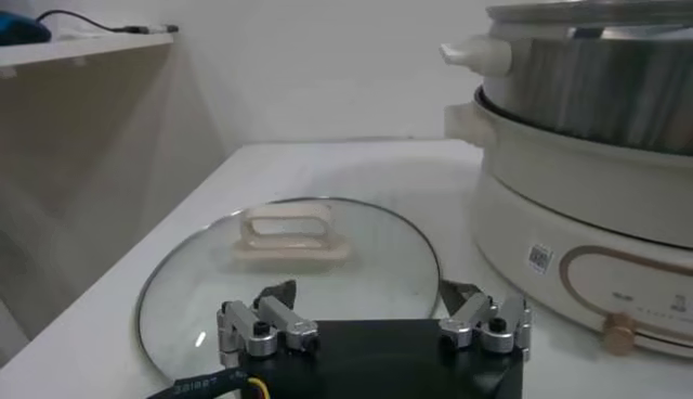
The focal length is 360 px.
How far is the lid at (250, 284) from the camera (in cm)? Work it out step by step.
Physical size ~ 28.7 cm
Edge pixels: (135, 314), (428, 240)
Apparent size = sqrt((428 - 135)**2 + (314 - 240)**2) = 302 px
Distance = focal length * physical size / apparent size = 360 * 28.7 / 302 = 34.2 cm
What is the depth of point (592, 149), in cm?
20.6
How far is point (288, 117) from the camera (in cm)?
67.5
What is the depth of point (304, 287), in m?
0.327
